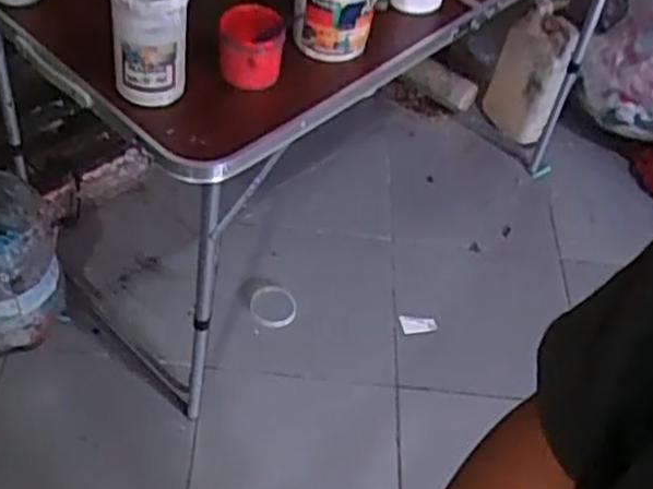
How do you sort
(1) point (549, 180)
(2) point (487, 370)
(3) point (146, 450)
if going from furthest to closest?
1. (1) point (549, 180)
2. (2) point (487, 370)
3. (3) point (146, 450)

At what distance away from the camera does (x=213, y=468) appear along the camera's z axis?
1426mm

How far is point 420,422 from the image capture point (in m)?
1.593

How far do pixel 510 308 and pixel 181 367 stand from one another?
78.5 cm

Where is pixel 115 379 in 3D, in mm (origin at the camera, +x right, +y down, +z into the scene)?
(-416, 265, 1510)

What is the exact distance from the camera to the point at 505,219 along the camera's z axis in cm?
196.6

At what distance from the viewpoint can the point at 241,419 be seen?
1506 millimetres

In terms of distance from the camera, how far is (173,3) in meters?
0.919

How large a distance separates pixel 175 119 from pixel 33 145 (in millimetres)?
743

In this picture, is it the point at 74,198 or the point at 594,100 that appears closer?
the point at 74,198

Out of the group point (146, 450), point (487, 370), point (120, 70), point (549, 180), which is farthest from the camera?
point (549, 180)

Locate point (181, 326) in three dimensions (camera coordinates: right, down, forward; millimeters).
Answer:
(-310, 177, 1664)

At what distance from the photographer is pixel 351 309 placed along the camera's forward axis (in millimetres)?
1740

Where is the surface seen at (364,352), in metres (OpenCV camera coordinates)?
(0.078, 0.229, 1.665)

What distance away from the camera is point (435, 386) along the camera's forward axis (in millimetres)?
1640

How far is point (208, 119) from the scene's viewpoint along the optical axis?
1052 millimetres

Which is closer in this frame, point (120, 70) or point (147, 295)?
point (120, 70)

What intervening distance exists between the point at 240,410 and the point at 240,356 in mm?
124

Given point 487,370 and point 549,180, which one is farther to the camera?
point 549,180

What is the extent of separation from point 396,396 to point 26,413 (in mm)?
732

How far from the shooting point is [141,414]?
1471 millimetres

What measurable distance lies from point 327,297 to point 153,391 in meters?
0.453

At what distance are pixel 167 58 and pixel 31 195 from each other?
646mm
